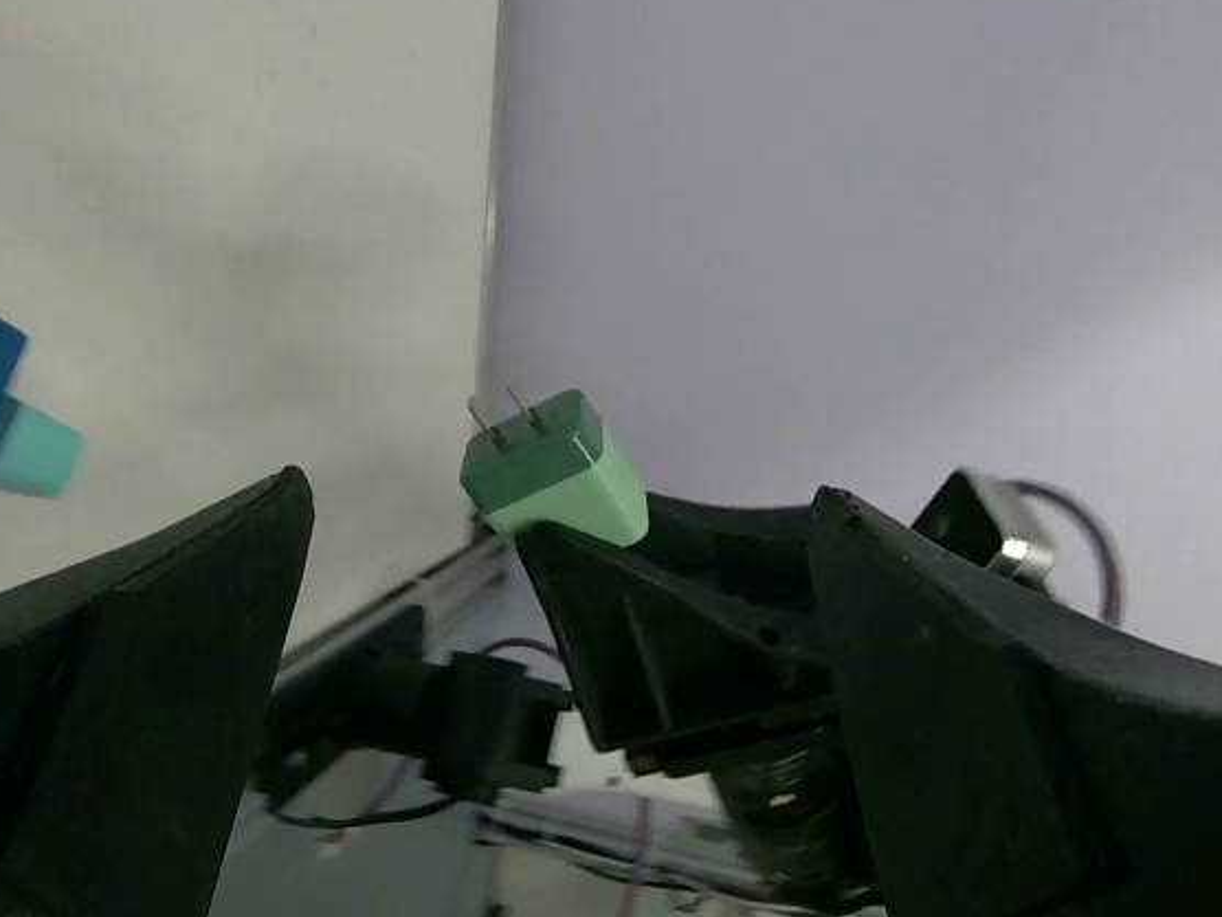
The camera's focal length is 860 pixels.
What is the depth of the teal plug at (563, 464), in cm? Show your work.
Real span ≈ 5.0 cm
Endpoints: (464, 455), (633, 471)
Span in pixels = √((633 − 464)² + (471 − 455)²) = 170 px
Distance from the camera = focal length × real span / span in pixels = 860 × 5.0 / 170 = 25.3 cm
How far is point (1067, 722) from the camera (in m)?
0.069
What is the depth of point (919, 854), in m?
0.099
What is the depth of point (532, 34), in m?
0.816
